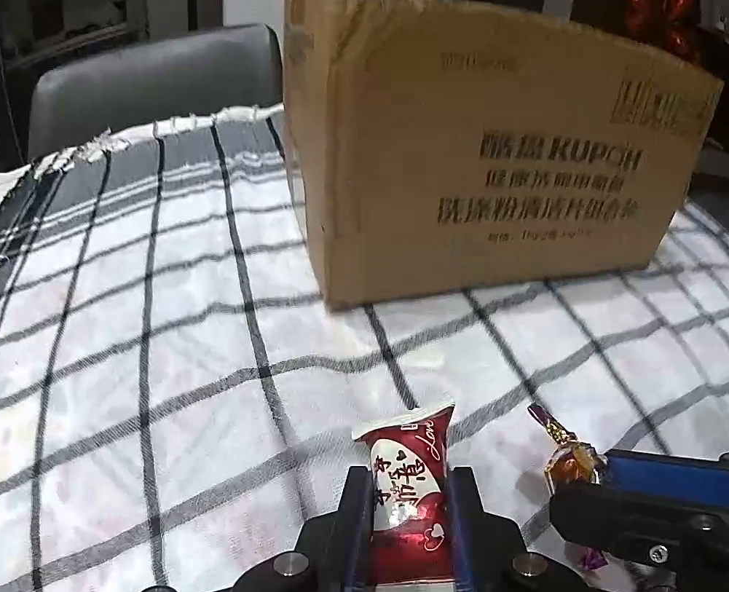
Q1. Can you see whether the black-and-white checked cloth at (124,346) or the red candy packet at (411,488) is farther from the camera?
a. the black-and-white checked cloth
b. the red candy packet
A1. a

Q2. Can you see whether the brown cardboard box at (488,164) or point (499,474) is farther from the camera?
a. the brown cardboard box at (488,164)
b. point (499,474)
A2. a

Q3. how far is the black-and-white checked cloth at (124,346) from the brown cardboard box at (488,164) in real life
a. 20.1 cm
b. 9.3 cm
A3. a

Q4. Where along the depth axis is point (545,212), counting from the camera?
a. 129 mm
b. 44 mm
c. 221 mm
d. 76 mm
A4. c

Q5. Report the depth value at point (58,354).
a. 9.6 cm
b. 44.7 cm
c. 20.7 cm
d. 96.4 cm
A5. c

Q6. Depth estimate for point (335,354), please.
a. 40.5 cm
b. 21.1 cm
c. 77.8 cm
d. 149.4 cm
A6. b

